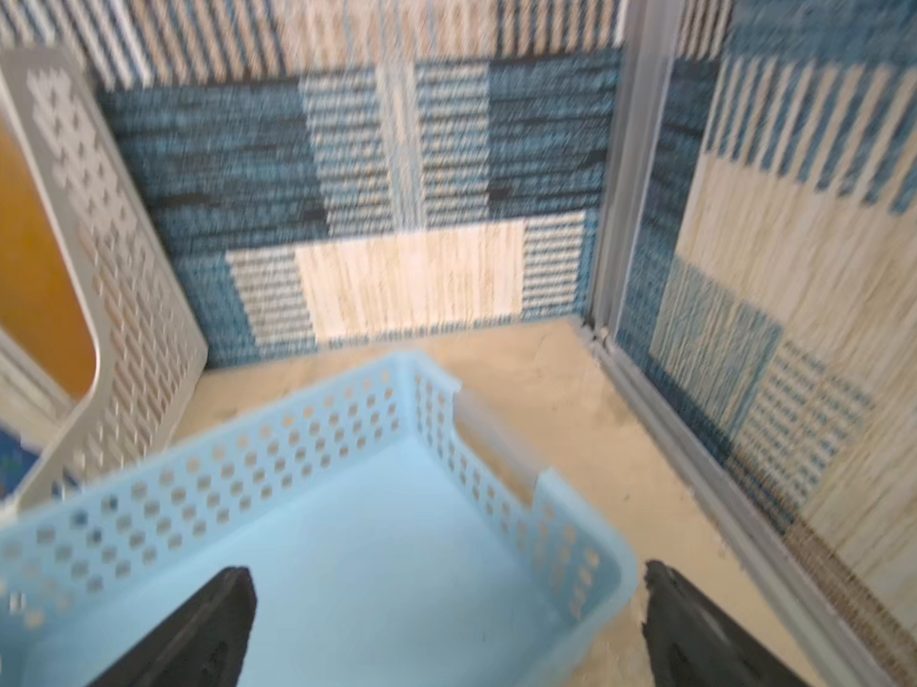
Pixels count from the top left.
To be level with the light blue basket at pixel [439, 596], the gripper must still advance 10.9 cm.
Depth aside, aligning with the light blue basket needs a move of 0.6 cm left and 15.4 cm down.
